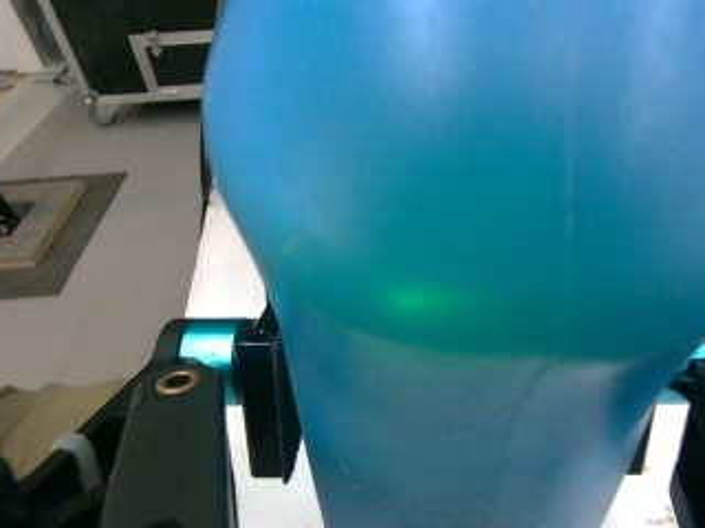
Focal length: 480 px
**Question:** Can the camera see the blue bottle right now?
**Answer:** Yes.

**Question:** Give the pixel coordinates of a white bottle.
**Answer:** No white bottle in view, so I can't say.

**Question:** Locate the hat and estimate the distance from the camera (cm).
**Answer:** The camera can't see the hat from here.

